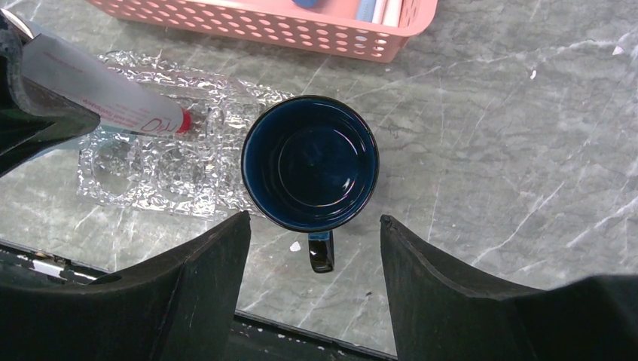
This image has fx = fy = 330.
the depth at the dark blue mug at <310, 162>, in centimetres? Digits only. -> 28.8
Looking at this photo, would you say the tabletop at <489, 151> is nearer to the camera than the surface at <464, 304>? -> No
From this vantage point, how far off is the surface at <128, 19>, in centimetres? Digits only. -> 30.4
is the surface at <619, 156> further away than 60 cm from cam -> No
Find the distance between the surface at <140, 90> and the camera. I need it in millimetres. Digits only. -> 218
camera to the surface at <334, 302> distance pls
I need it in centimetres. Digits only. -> 30.1
